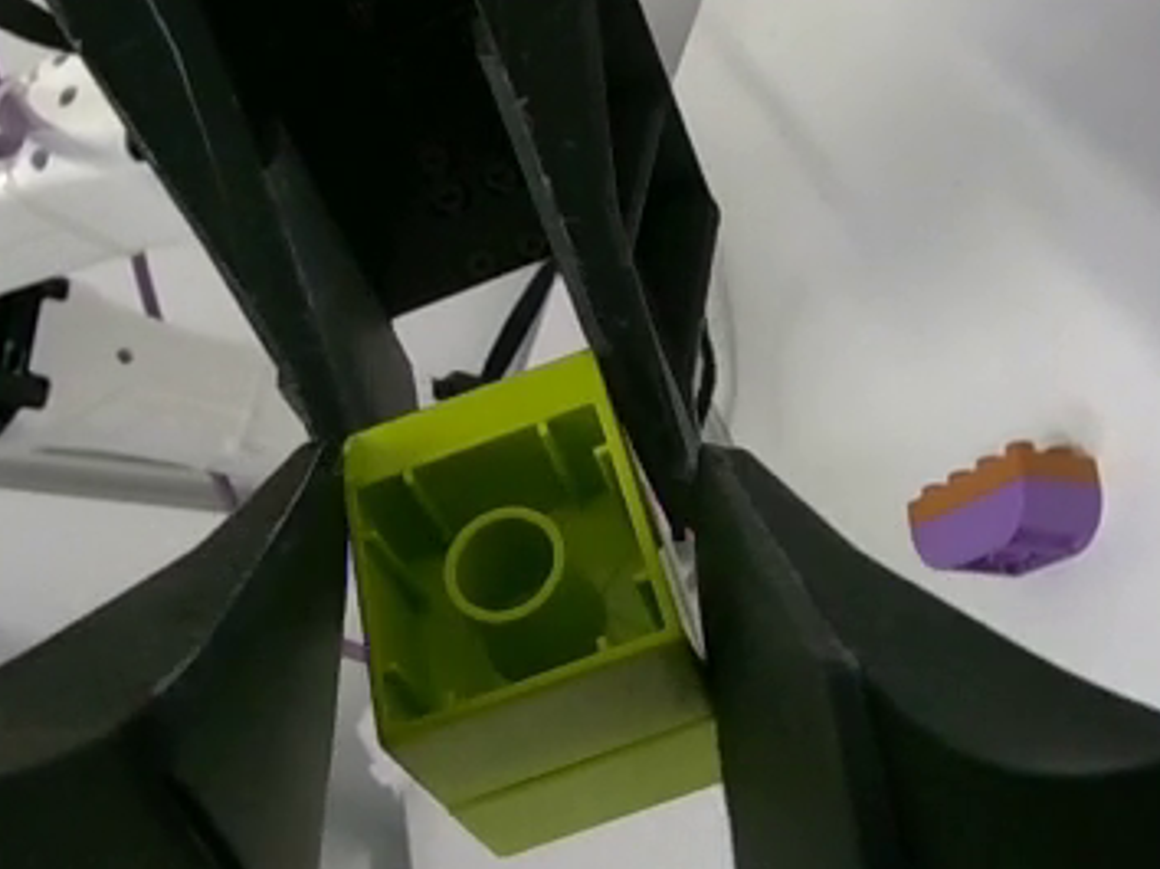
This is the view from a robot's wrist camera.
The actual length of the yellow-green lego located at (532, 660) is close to 5.1 centimeters.
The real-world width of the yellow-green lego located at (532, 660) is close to 3.0 centimeters.
